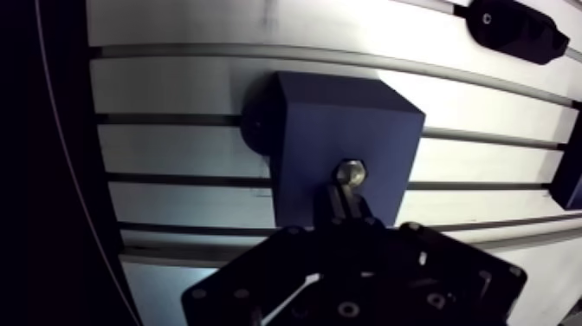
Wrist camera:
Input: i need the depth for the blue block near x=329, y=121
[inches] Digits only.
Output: 6.3
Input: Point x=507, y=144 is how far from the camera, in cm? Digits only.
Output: 25.9
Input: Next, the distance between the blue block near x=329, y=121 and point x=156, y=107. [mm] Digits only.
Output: 127
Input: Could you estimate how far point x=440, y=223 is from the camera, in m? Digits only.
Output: 0.295
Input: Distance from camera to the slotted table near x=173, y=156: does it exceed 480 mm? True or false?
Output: False.
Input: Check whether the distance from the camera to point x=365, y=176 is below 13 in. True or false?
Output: True.
